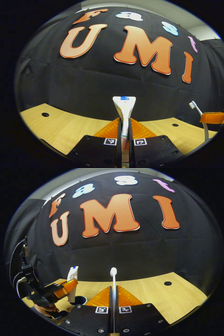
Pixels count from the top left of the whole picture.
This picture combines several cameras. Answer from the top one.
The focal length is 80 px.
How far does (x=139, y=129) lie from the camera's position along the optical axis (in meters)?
0.083

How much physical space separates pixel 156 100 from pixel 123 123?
0.414 meters

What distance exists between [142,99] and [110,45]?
0.400 m

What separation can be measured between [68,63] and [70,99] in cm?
24.4

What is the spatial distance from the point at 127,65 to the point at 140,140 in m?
0.380

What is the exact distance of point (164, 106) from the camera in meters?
0.423

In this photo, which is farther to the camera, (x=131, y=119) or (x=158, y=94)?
(x=158, y=94)

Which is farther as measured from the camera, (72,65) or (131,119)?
(72,65)

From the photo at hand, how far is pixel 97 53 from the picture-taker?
0.374m

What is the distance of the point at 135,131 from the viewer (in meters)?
0.078

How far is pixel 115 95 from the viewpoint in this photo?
1.329ft

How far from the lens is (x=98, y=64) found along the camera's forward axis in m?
0.382

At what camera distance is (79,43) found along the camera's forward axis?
1.202 feet

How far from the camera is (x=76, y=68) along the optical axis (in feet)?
1.262

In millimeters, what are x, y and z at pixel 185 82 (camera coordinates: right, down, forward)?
(612, -22, 392)

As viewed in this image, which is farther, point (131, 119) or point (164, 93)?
point (164, 93)

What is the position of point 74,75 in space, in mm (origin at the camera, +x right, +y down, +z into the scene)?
(-219, -55, 390)
